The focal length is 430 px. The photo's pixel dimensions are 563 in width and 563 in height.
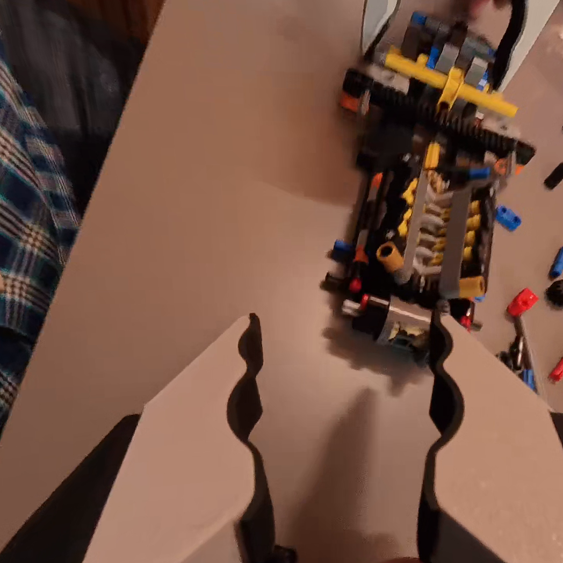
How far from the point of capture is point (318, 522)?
13.6 centimetres

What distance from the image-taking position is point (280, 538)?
5.21 inches

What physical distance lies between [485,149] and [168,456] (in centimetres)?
21.7

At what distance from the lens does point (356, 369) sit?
16.8 cm

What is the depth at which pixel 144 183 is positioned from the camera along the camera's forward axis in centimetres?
19.3

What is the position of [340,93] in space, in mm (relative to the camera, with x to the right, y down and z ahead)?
(35, -93, 242)

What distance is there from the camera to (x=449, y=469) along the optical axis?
0.228 ft

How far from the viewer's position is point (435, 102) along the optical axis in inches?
9.29

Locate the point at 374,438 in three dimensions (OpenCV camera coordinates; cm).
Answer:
(3.6, 6.1, 15.4)

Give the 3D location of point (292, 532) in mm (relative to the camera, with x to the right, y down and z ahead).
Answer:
(4, 85, 134)

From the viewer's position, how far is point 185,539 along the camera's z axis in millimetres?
63

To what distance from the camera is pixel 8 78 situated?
0.199 metres

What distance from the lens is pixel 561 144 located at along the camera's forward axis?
0.266 m
